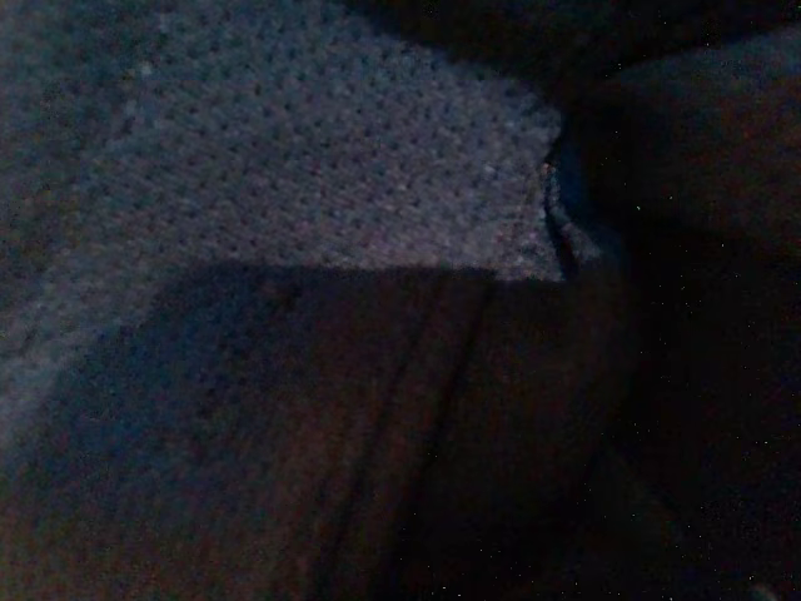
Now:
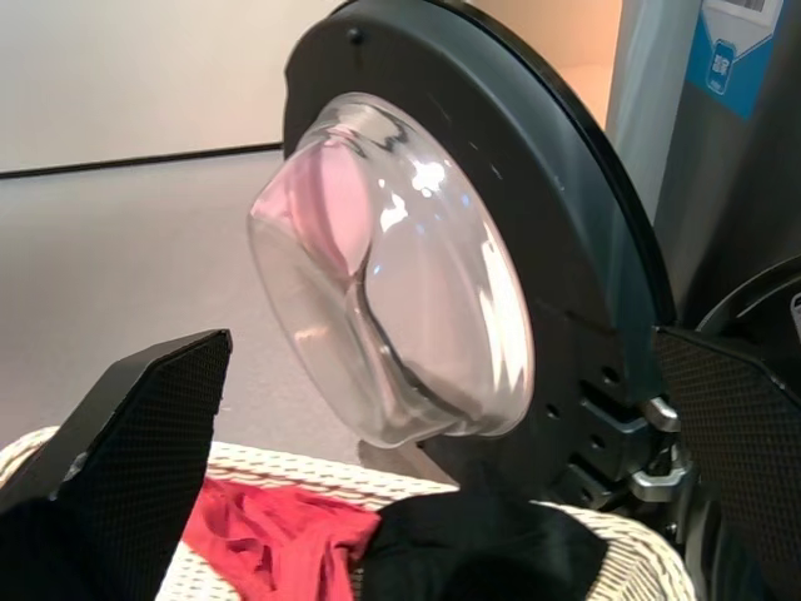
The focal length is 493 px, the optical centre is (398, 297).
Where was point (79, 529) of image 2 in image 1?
on the gripper
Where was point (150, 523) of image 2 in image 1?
on the gripper
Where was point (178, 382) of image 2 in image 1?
on the gripper
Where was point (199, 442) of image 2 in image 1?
on the gripper
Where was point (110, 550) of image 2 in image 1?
on the gripper
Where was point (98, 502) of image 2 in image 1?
on the gripper
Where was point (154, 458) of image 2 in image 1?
on the gripper
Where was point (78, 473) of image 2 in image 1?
on the gripper
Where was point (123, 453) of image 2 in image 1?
on the gripper
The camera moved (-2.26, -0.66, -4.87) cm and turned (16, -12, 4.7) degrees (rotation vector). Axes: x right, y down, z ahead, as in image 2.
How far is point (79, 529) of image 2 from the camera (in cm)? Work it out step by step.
Same point in image 1: it moves with the camera, so can't triangulate
Depth by eye ~ 6.0 cm
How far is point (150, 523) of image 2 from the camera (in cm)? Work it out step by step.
Same point in image 1: it moves with the camera, so can't triangulate
Depth by eye ~ 7.4 cm
